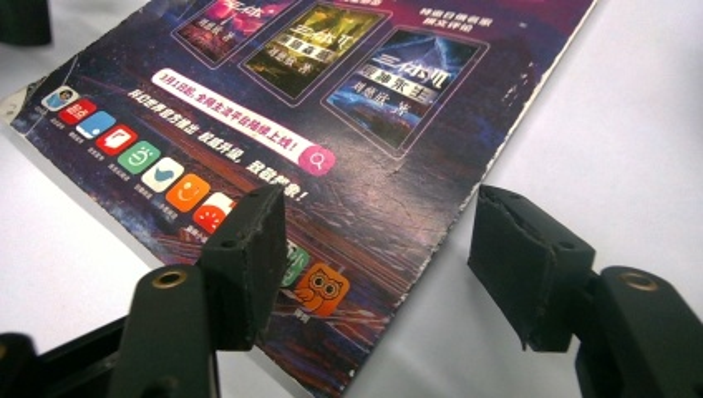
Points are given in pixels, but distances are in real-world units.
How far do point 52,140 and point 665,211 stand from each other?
0.740 ft

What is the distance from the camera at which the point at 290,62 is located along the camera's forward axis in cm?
15.5

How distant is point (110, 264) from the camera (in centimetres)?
12.0

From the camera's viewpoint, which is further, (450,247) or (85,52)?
(85,52)

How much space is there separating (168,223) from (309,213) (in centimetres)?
4.8

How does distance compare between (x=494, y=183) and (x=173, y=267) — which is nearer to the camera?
(x=173, y=267)

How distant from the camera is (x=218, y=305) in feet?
0.219

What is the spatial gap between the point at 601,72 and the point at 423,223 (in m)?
0.104

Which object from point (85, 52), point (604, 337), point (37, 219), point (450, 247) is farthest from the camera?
point (85, 52)

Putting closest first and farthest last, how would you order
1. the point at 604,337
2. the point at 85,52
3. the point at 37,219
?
1. the point at 604,337
2. the point at 37,219
3. the point at 85,52

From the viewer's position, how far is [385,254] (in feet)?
0.353

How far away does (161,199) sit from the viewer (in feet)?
0.409

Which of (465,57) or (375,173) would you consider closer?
(375,173)

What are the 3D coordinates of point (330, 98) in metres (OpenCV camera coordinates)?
(-0.008, -0.039, 0.141)

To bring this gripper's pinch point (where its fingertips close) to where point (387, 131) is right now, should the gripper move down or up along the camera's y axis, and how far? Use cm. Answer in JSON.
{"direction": "up", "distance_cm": 3.1}

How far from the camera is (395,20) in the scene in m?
0.162

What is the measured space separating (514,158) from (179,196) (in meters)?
0.118

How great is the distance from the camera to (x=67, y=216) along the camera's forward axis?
13.2 cm

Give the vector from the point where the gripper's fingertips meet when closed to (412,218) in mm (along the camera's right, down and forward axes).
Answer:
(10, -1, 1)

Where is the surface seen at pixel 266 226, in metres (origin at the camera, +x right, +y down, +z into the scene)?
(-0.018, 0.006, 0.078)

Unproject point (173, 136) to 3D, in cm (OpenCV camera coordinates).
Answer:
(-6.9, -2.4, 13.9)

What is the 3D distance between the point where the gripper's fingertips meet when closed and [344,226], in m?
0.011

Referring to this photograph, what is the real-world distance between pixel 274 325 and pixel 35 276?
0.288 ft

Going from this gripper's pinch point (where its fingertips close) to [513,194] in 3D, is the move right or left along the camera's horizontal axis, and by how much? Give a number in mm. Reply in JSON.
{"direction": "right", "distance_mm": 30}

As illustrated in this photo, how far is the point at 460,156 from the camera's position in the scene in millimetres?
122

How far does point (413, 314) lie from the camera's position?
0.338ft

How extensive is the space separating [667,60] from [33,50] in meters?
0.301
